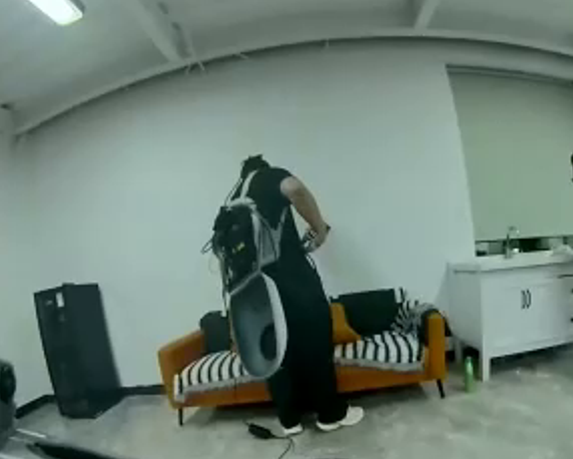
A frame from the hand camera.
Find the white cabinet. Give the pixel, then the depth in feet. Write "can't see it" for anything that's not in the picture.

519,309, 5 feet

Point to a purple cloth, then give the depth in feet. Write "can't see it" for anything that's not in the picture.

can't see it

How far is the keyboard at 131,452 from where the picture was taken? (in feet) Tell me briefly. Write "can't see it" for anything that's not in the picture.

can't see it

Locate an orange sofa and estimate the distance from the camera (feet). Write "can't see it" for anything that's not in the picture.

379,377, 5 feet

